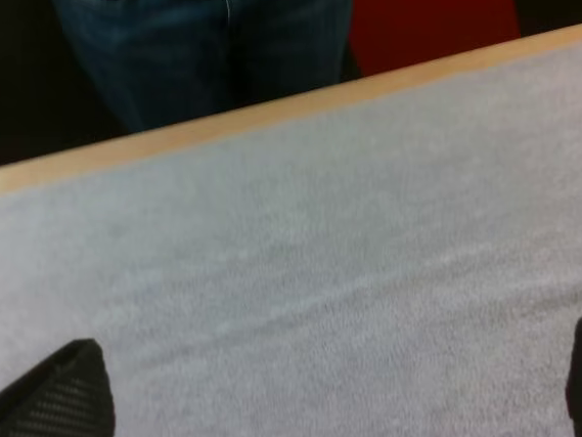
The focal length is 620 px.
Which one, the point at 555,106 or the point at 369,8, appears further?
the point at 369,8

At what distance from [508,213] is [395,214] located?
11.0 centimetres

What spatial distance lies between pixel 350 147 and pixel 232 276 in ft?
0.715

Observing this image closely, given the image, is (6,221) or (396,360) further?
(6,221)

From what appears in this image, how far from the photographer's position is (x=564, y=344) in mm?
499

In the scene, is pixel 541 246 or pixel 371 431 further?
pixel 541 246

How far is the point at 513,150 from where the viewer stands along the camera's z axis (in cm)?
68.0

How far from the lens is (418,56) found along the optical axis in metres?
1.027

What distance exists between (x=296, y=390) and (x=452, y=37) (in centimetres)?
73.3

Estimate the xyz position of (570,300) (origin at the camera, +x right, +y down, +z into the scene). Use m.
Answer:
(0.239, 0.070, 0.532)

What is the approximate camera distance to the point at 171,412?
47.2cm

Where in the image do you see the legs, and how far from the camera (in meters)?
(200, 40), 0.691 meters

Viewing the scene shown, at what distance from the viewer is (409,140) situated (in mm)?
695

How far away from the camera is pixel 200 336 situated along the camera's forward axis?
0.523 m

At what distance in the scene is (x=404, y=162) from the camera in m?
0.683

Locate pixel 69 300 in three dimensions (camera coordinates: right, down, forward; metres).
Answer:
(-0.194, 0.072, 0.551)

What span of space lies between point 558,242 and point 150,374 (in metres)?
0.385

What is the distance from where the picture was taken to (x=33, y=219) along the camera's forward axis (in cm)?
62.6
